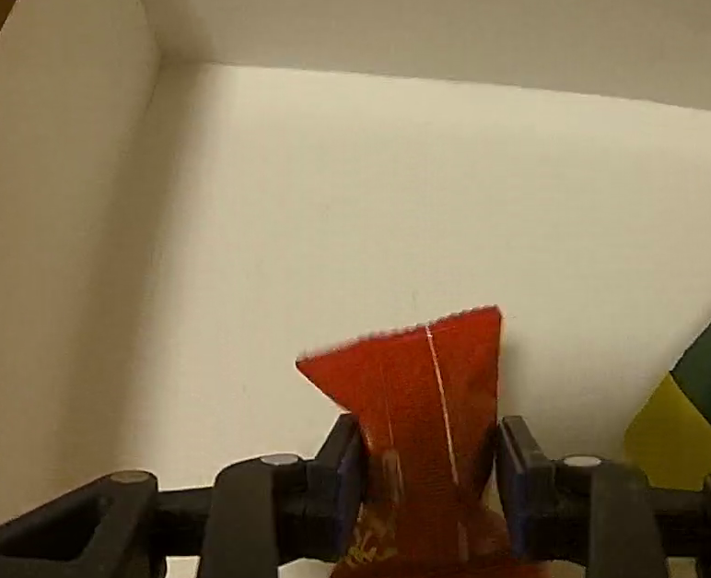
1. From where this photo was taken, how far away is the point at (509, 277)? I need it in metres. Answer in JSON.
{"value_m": 0.230}
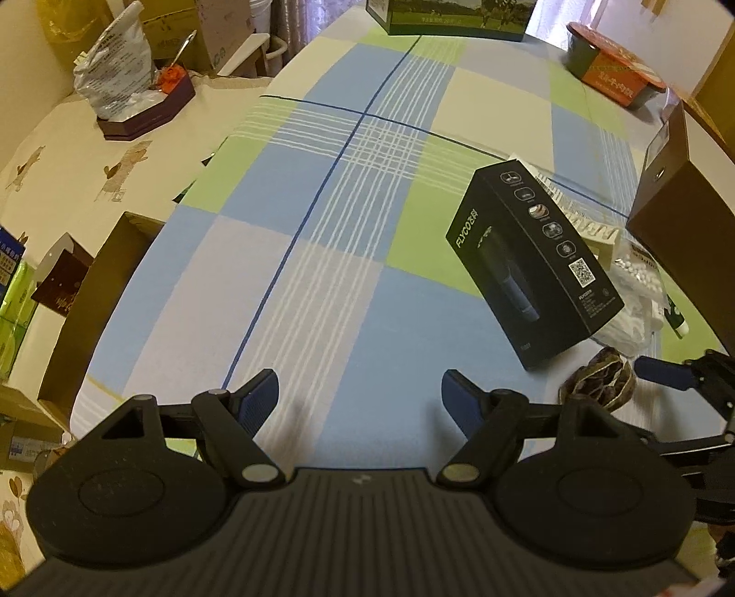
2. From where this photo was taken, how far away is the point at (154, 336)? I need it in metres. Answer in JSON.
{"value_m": 0.222}
